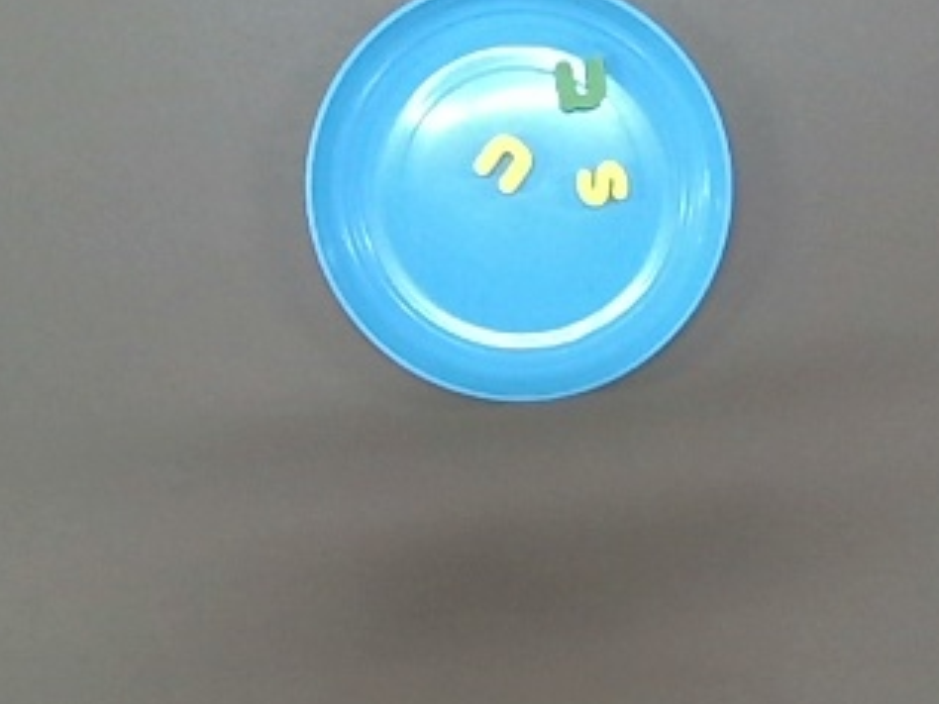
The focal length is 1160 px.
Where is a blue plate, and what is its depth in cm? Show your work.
Pixel: (470, 301)
Endpoints: (307, 188), (732, 188)
Apparent size = 732 - 307 = 425 px
Physical size ≈ 19.7 cm
Distance from the camera = focal length * physical size / apparent size = 1160 * 19.7 / 425 = 53.8 cm
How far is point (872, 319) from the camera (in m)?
0.572
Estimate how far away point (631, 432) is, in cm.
58.0
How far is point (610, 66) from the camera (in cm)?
54.0
